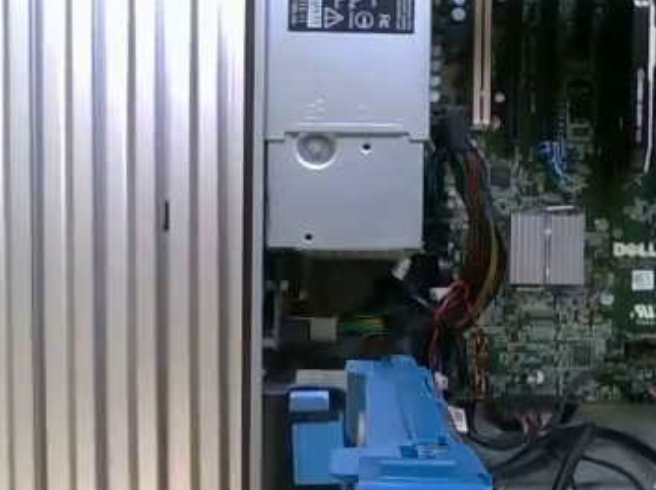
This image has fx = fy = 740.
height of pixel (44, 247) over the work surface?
0 millimeters

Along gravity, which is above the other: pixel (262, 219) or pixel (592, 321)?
pixel (262, 219)

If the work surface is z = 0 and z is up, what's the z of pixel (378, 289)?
31 millimeters

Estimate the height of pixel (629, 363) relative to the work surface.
16 millimeters

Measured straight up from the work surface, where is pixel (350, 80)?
163 millimeters

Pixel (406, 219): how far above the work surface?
161 millimeters

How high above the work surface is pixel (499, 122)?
22 millimeters

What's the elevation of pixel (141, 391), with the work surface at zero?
0 millimeters

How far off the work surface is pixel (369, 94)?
163 millimeters

